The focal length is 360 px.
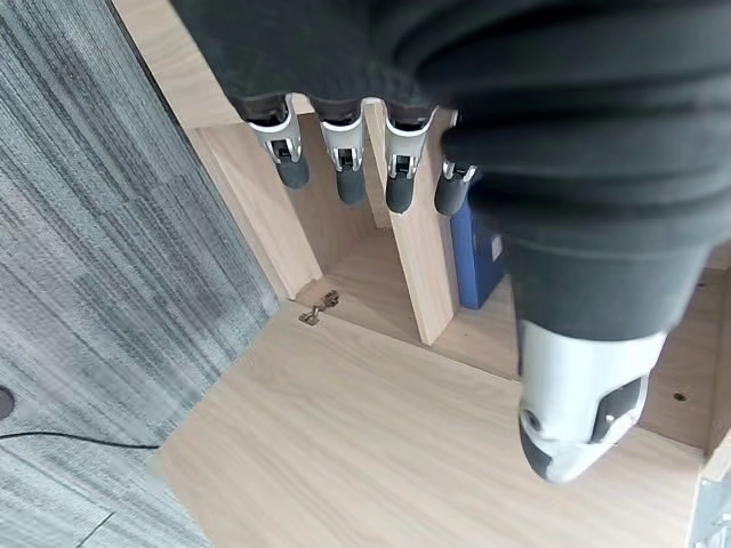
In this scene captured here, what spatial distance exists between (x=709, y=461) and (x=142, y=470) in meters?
0.912

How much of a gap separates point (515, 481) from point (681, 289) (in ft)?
1.551

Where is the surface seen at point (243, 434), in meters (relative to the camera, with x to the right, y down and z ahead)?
(-0.228, 0.249, 0.631)

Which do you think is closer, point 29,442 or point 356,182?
point 356,182

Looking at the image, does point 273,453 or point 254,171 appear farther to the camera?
point 254,171

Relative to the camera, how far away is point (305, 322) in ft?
2.497

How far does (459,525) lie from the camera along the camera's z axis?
1.427 ft

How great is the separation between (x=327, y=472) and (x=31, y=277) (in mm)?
527

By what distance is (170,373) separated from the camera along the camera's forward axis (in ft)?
2.375

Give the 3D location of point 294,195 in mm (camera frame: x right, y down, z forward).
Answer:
(-170, -211, 771)

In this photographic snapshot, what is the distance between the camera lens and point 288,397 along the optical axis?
0.646 meters

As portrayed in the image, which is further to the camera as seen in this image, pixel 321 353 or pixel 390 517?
pixel 321 353

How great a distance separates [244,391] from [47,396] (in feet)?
0.988

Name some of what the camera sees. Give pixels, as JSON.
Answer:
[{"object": "folder", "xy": [478, 257]}]

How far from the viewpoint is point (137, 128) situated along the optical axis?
598 mm

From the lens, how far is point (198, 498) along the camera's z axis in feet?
1.919

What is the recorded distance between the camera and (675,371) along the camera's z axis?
1.535ft

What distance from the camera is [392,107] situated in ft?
0.397
